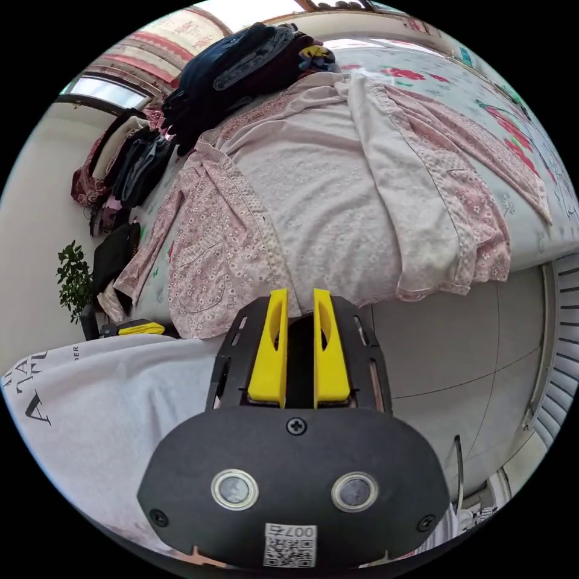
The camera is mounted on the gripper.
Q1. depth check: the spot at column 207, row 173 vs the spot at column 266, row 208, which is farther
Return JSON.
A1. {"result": "spot at column 207, row 173"}

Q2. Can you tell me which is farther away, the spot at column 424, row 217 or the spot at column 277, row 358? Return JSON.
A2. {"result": "spot at column 424, row 217"}

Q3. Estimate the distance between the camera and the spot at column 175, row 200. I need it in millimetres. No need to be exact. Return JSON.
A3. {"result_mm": 375}

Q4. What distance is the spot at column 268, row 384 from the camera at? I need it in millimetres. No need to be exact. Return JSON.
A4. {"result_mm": 63}

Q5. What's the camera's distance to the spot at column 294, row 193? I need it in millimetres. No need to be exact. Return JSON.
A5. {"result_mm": 206}

